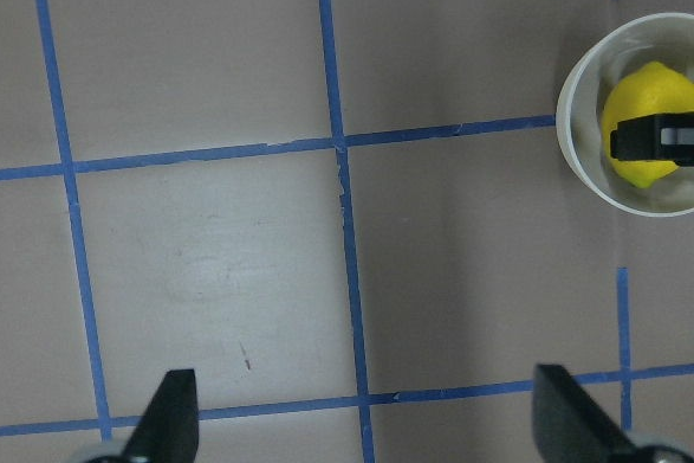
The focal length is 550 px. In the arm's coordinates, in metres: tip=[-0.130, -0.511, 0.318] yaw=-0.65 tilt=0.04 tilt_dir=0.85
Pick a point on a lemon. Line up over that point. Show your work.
Lemon: pixel (655, 89)
Spot straight below the gripper: (335, 219)
Error right in the picture ≈ 0.243 m
Error up in the picture ≈ 0.105 m
Picture right, in the arm's axes = (cos(yaw), sin(yaw)) = (cos(-0.65), sin(-0.65)) = (0.796, -0.605)
Picture up, in the arm's axes = (-sin(yaw), cos(yaw)) = (0.605, 0.796)
Move = error right · picture right + error up · picture up = 0.243 · (0.796, -0.605) + 0.105 · (0.605, 0.796) = (0.257, -0.063) m
Goal = tip + move = (-0.130, -0.511) + (0.257, -0.063) = (0.127, -0.574) m
Distance to move = √(0.257² + (-0.063)²) = 0.265 m
Lined up before the move (within 0.02 m)? 0.265 ≥ 0.02, so no
